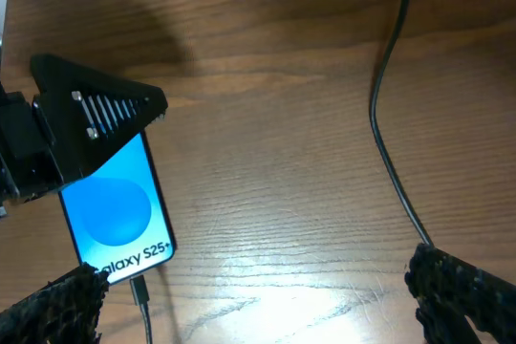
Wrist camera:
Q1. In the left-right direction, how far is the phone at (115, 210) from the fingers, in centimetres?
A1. Roughly 11.7 cm left.

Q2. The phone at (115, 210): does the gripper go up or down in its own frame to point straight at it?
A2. Shift down.

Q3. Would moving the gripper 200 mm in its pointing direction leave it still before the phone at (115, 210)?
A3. no

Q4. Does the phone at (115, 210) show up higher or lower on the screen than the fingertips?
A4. The phone at (115, 210) is higher in the shot.

